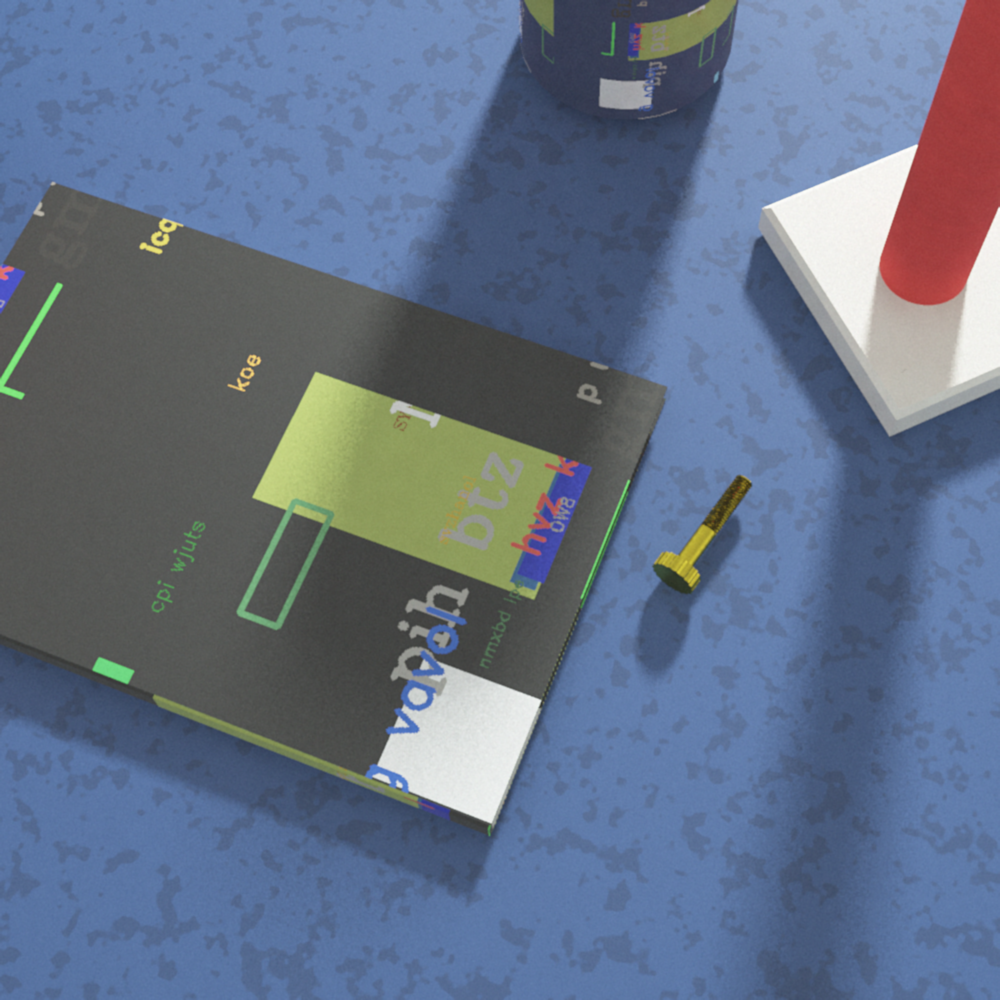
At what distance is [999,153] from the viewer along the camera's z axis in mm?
446

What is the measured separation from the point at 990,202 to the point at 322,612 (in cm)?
22.7

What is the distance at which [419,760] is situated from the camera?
46.7 cm

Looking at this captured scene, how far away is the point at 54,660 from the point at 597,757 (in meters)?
0.162

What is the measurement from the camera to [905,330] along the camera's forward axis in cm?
51.4

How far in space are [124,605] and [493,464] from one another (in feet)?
0.390

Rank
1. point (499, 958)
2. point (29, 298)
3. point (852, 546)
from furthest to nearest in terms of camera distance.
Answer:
point (29, 298) > point (852, 546) > point (499, 958)

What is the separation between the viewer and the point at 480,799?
1.515 feet

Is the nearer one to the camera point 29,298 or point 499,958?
point 499,958

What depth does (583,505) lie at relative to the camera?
499 millimetres

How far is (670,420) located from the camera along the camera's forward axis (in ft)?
1.706

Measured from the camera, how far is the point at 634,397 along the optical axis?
1.684ft

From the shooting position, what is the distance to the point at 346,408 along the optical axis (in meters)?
0.514

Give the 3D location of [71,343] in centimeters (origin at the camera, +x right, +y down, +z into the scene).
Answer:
(-13.8, -5.0, 52.7)

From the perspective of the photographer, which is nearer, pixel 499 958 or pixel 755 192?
pixel 499 958

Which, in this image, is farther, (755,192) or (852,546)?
(755,192)

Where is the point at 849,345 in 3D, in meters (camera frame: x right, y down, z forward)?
(0.110, -0.048, 0.515)

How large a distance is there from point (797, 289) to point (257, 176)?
0.187 meters

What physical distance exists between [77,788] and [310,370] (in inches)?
5.77

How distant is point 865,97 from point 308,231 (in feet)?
0.651

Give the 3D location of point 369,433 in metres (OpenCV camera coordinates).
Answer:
(-0.041, -0.021, 0.511)

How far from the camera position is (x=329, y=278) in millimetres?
535

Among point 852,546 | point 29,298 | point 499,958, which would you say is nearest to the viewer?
point 499,958
